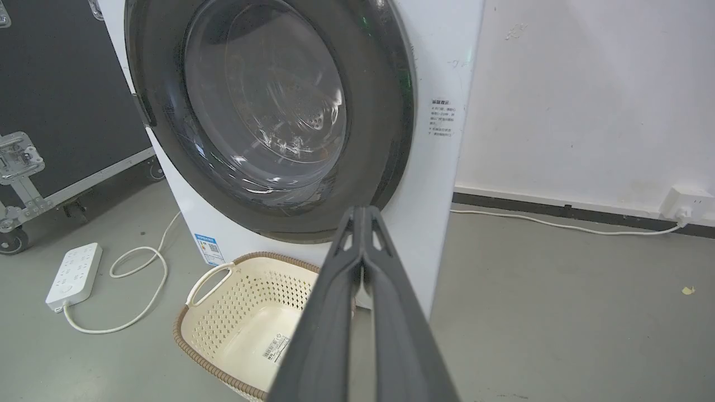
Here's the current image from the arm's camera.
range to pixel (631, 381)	49 centimetres
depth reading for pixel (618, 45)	64 centimetres
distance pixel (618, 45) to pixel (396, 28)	73 centimetres
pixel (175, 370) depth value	55 centimetres
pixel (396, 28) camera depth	29 centimetres
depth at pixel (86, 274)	75 centimetres
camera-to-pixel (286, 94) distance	45 centimetres
